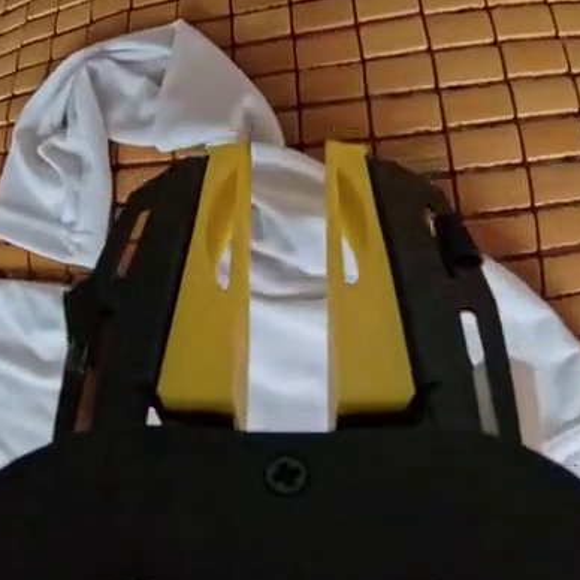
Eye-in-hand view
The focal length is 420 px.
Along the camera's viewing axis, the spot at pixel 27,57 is 271 mm out.
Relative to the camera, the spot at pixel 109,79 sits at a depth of 241 mm.
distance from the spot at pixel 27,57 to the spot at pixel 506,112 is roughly 366 mm
